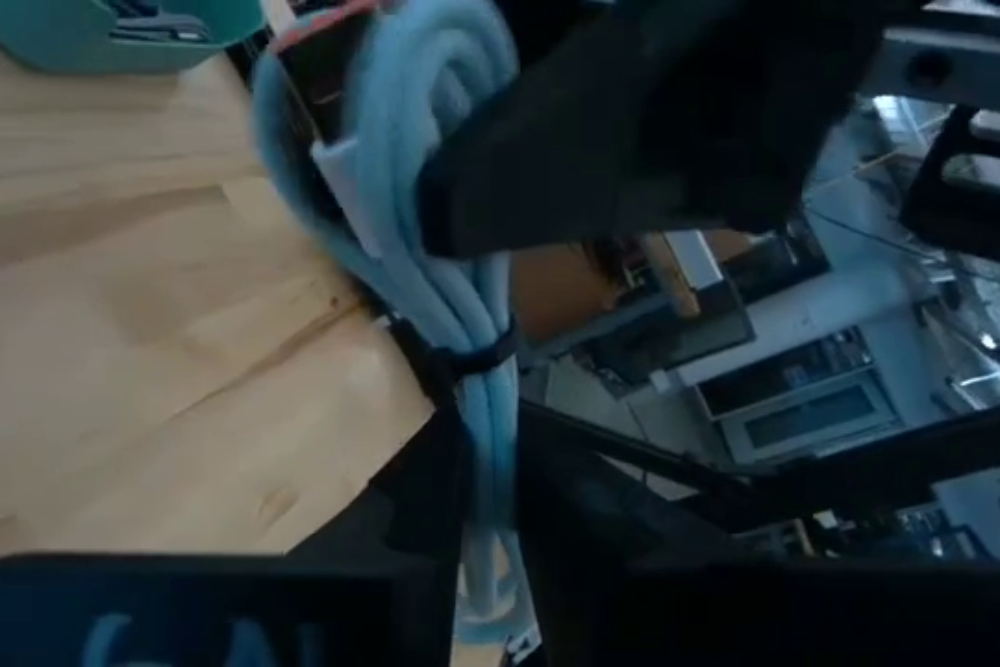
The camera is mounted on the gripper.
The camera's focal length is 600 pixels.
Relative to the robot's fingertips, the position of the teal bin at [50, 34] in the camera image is higher.
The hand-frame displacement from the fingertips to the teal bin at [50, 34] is 23.6 cm to the left, 10.5 cm up and 29.0 cm forward.
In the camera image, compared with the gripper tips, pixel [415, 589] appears lower.
